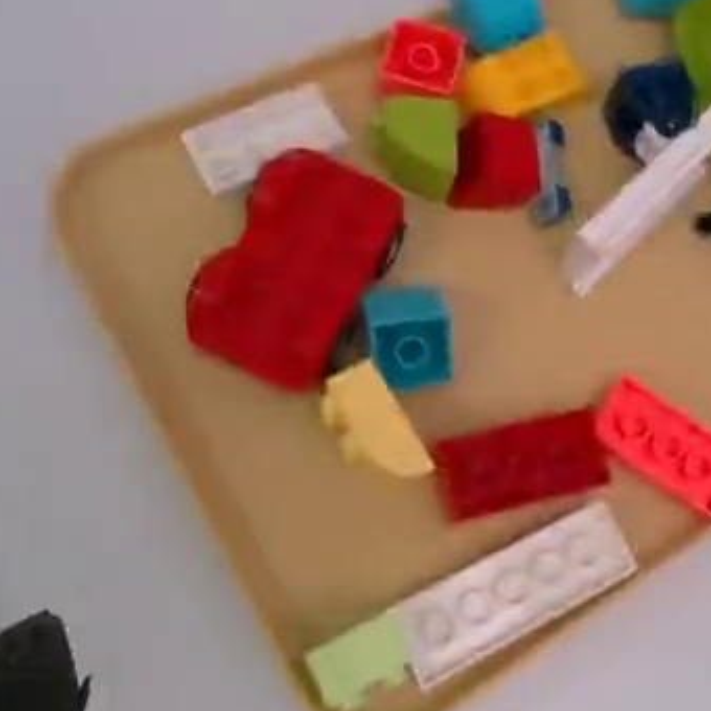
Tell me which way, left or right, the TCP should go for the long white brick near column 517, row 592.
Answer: right
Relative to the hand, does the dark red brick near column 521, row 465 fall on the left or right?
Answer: right
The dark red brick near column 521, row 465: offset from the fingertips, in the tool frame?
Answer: right: 0.7 inches, down: 4.1 inches, forward: 7.7 inches
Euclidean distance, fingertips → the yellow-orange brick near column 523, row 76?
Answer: approx. 12.7 inches
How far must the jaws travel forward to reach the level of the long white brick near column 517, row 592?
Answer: approx. 6.8 inches
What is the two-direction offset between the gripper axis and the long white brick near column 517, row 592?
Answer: right: 0.7 inches, down: 5.7 inches
